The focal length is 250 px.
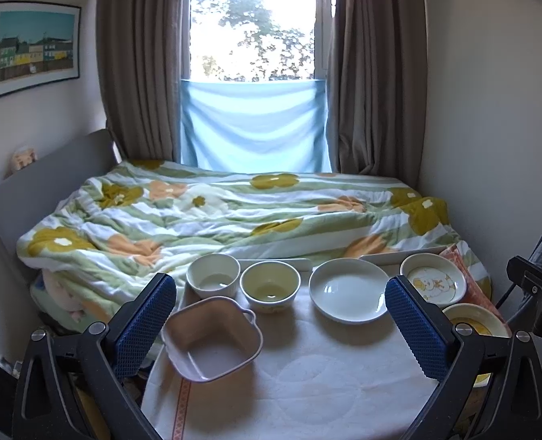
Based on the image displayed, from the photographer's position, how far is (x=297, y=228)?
962 mm

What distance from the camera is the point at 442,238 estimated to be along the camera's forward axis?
0.887 m

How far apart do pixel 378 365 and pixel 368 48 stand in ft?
4.843

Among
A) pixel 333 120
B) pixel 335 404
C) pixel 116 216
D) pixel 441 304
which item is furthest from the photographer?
pixel 333 120

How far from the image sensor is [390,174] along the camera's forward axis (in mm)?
1545

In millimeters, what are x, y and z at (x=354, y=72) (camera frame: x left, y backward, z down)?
(-479, -1197, -858)

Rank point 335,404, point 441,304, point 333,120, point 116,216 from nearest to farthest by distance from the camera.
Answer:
point 335,404, point 441,304, point 116,216, point 333,120

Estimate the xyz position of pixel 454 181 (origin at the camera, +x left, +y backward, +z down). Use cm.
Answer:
(-100.5, -107.2, -19.9)

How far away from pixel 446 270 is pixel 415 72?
1308 mm

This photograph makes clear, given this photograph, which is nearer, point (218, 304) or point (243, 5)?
point (218, 304)

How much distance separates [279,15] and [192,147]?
3.717 feet

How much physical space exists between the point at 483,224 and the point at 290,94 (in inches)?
53.69

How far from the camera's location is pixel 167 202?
4.118ft

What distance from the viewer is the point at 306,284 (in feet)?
1.829

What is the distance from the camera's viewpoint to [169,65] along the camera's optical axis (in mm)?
1232

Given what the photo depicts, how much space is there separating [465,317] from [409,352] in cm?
16.8

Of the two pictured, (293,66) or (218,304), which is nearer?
(218,304)

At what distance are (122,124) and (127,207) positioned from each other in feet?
2.264

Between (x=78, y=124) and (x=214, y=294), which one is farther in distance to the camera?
(x=78, y=124)

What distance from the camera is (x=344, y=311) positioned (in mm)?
483

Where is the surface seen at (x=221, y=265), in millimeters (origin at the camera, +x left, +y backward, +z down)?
(117, -576, 110)

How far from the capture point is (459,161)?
1018mm

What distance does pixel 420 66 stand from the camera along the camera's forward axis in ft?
3.729
